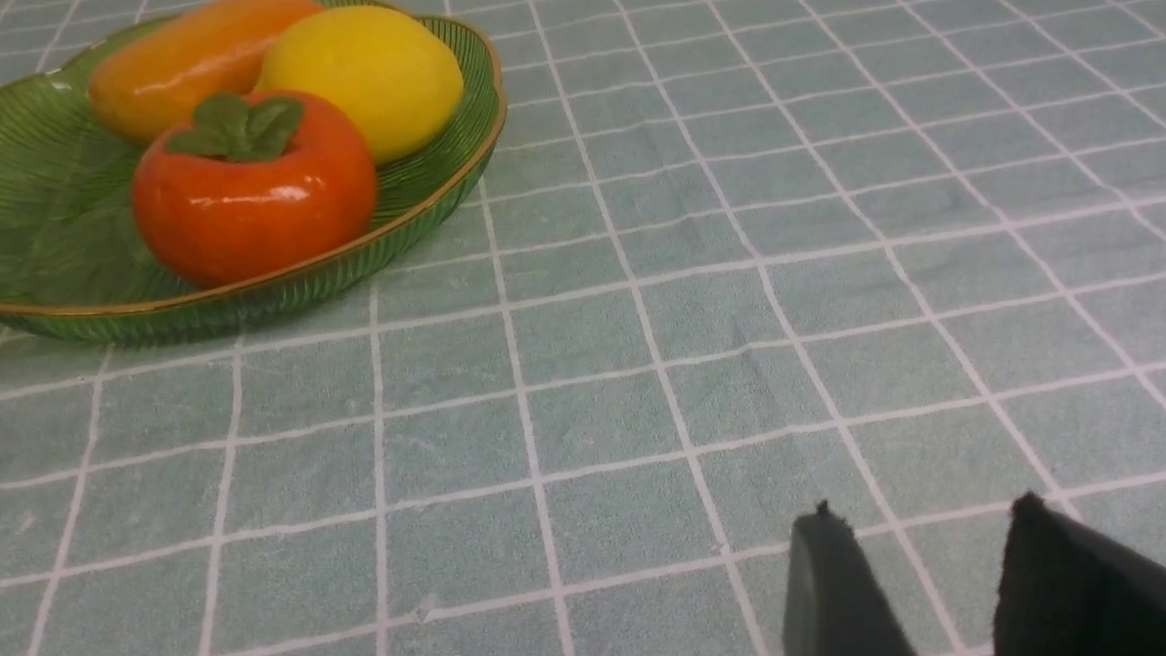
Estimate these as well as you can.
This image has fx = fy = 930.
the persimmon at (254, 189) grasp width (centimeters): 8.4
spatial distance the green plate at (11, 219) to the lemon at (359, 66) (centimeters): 17.0
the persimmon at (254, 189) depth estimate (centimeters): 31.4
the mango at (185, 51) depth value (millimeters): 414
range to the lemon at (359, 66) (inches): 14.7
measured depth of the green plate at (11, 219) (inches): 15.9
